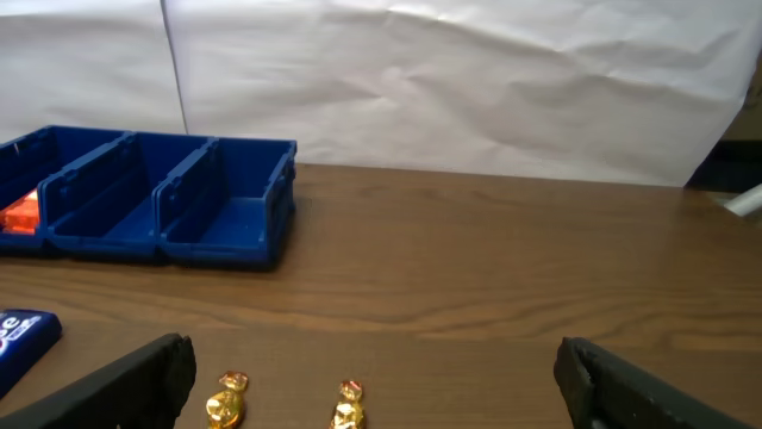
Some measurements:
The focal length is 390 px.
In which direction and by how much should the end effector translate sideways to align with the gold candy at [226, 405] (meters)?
Roughly 0.097 m left for the gold candy at [226, 405].

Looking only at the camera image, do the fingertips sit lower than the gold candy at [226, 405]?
No.

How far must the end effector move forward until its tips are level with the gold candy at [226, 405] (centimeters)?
8.3 cm ahead.

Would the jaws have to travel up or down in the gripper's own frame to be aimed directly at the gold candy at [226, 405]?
To aim directly at the gold candy at [226, 405], the end effector must shift, in its own frame, down.

